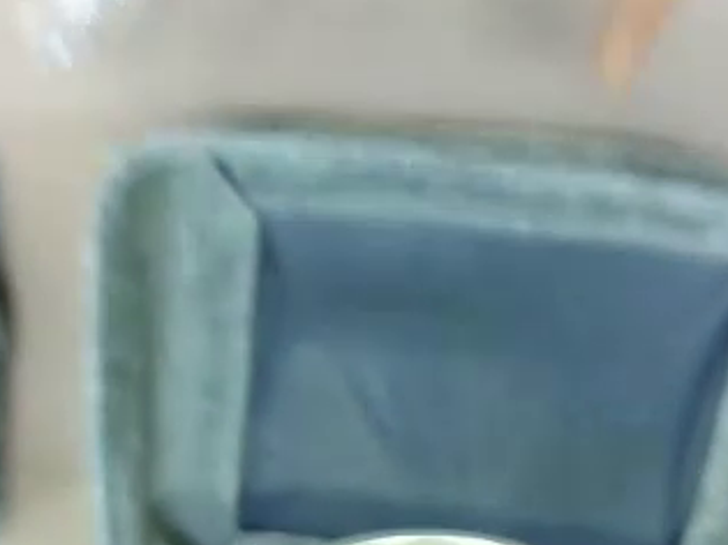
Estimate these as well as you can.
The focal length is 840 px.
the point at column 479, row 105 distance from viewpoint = 33.5 centimeters
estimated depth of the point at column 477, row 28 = 32.9 centimeters
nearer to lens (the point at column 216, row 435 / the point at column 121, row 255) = the point at column 121, row 255
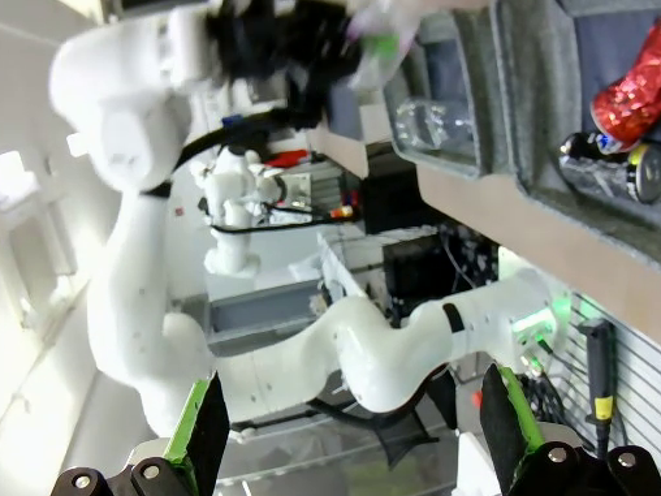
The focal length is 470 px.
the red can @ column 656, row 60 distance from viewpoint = 26.8 centimeters
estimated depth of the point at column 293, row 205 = 212.9 centimeters
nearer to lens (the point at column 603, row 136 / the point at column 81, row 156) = the point at column 603, row 136
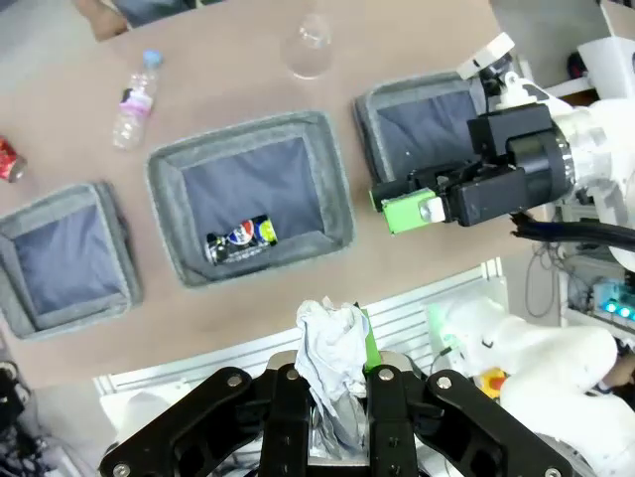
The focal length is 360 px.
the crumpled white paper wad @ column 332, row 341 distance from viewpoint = 10.9 centimeters
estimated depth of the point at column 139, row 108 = 48.9 centimeters
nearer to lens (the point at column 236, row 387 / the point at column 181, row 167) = the point at column 236, row 387
